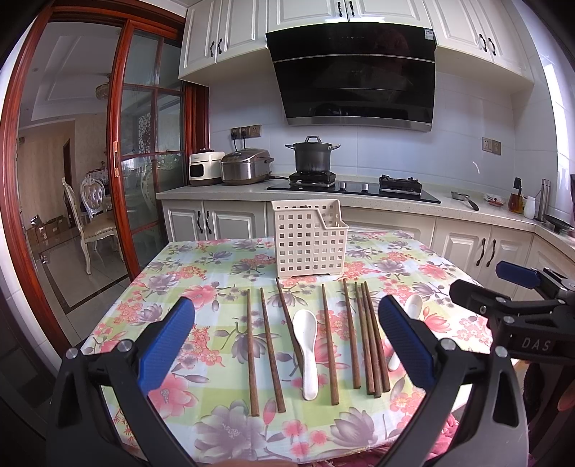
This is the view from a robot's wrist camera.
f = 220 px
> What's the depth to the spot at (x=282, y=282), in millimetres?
447 millimetres
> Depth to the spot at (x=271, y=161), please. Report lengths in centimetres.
140.0 centimetres
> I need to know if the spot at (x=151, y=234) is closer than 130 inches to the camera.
yes
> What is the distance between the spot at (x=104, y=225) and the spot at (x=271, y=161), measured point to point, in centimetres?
208.3 centimetres
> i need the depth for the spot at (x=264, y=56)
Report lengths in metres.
1.035 metres
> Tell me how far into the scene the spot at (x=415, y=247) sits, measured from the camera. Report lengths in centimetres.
60.2 centimetres
